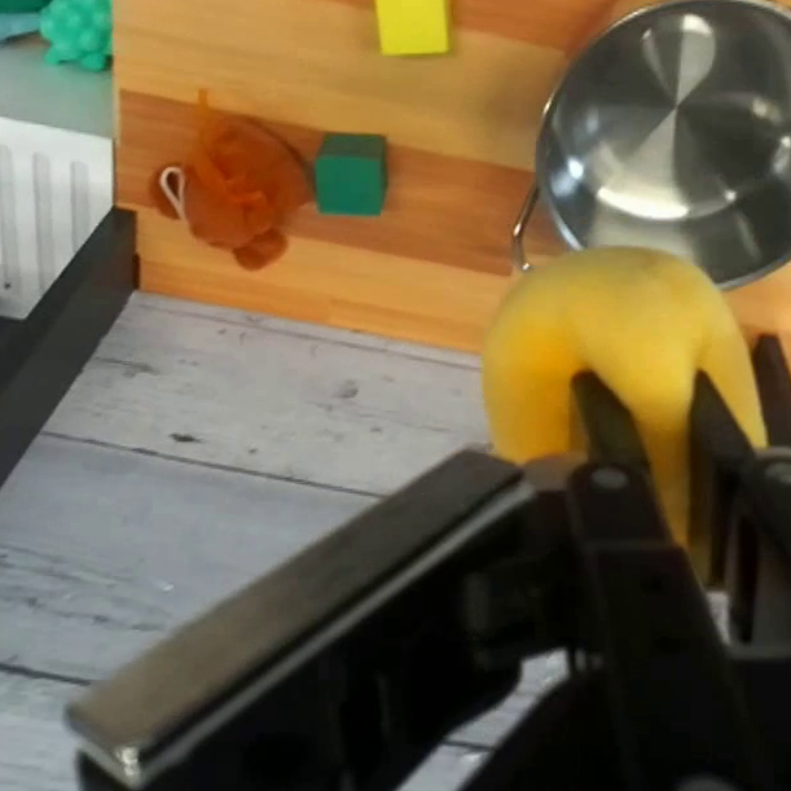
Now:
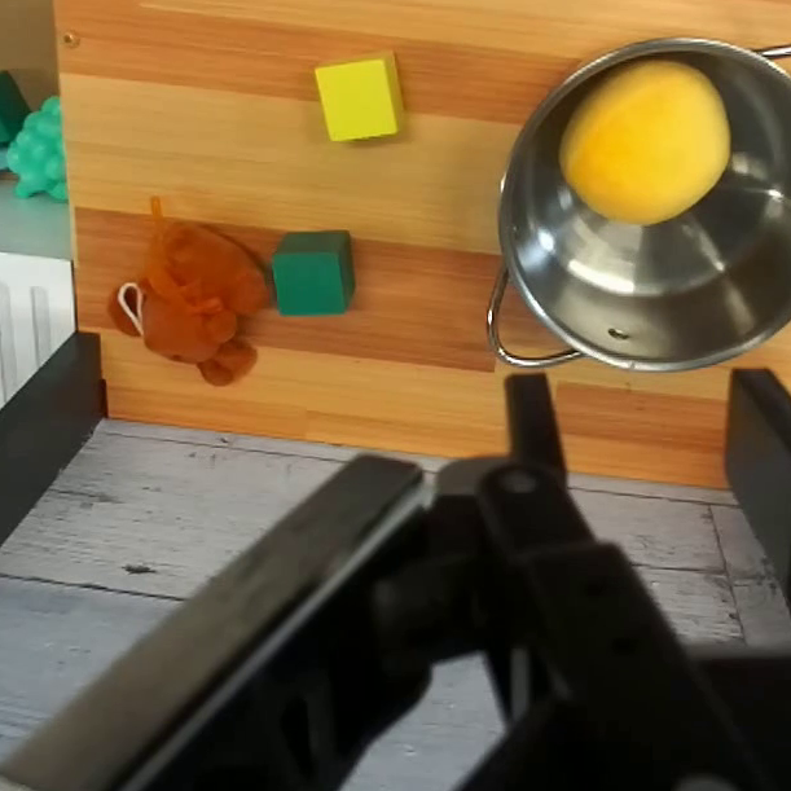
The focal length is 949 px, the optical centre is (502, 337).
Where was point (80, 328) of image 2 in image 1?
[118, 204]
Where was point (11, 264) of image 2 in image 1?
[51, 137]
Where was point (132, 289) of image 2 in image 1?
[175, 173]
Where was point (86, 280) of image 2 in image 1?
[127, 159]
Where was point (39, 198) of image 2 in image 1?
[69, 66]
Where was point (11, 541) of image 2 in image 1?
[63, 405]
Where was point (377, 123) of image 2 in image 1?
[429, 41]
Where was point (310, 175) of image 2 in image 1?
[354, 79]
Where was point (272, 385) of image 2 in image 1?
[301, 272]
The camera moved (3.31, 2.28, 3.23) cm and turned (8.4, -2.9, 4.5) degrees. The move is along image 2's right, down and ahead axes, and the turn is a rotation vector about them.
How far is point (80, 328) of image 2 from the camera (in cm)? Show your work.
Same point in image 1: (118, 204)
Lens distortion: small
Corrected for the turn = (118, 204) rotated by (-8.4, 2.9, -4.5) degrees = (172, 373)
Disparity in x = 172 - 80 = 92 px
Pixels from centre = 172 - 502 = -330 px
Depth = (focal length * move right - pixels from centre * move ahead) / disparity = (949 * 3.31 - (-330) * 3.23) / 92 = (3141.19 - (-1065.9)) / 92 = 4207.09 / 92 = 45.7 cm
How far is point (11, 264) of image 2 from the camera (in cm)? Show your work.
Same point in image 1: (51, 137)
Lens distortion: small
Corrected for the turn = (51, 137) rotated by (-8.4, 2.9, -4.5) degrees = (107, 314)
Disparity in x = 107 - 11 = 96 px
Pixels from centre = 107 - 502 = -395 px
Depth = (focal length * move right - pixels from centre * move ahead) / disparity = (949 * 3.31 - (-395) * 3.23) / 96 = (3141.19 - (-1275.85)) / 96 = 4417.04 / 96 = 46.0 cm
